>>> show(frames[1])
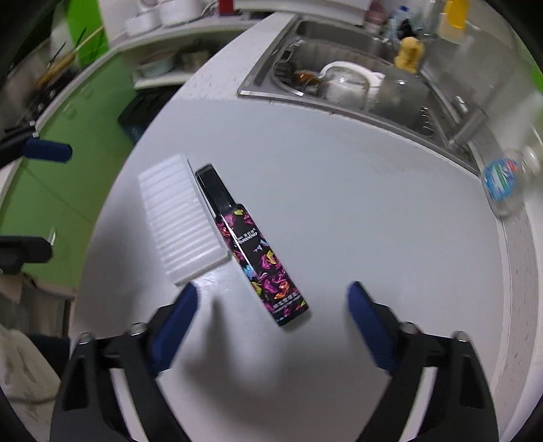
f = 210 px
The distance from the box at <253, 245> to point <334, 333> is 8 centimeters.
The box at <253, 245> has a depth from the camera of 13 centimeters.
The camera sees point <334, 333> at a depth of 13 centimeters.
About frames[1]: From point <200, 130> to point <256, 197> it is 10 centimeters.
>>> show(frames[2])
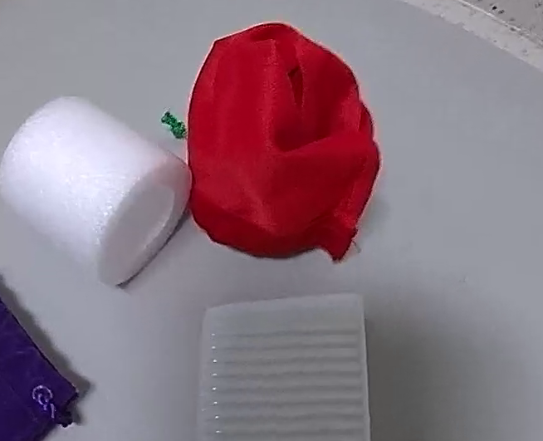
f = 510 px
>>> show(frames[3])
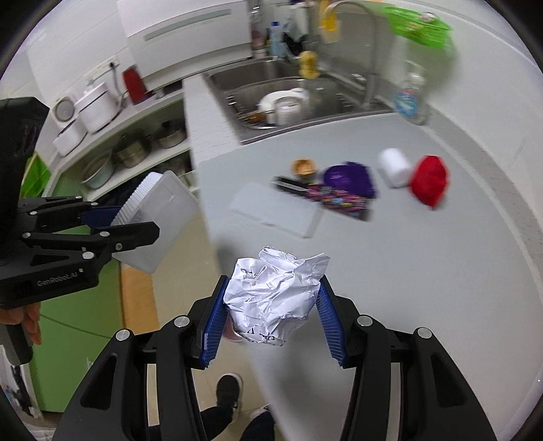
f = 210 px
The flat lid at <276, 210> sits 27 centimeters from the camera.
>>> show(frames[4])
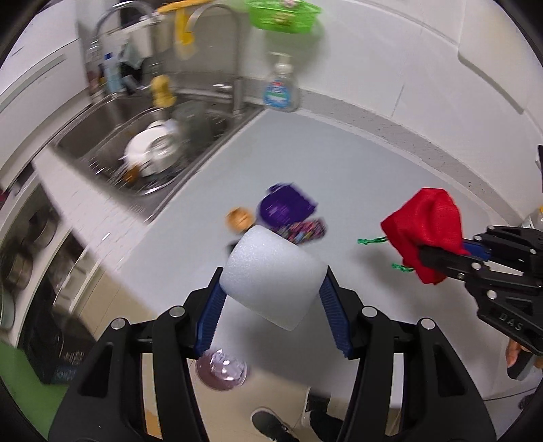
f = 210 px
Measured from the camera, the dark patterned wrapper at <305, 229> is 26 centimeters away.
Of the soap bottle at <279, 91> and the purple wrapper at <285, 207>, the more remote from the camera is the soap bottle.
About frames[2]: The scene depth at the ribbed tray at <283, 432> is 10 centimeters.
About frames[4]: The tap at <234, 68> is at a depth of 47 centimeters.
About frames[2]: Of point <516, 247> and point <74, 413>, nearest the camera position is point <74, 413>.
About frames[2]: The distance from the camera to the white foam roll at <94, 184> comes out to 13 centimeters.
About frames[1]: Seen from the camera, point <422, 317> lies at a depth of 14 centimeters.
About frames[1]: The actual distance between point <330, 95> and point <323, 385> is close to 38 centimeters.
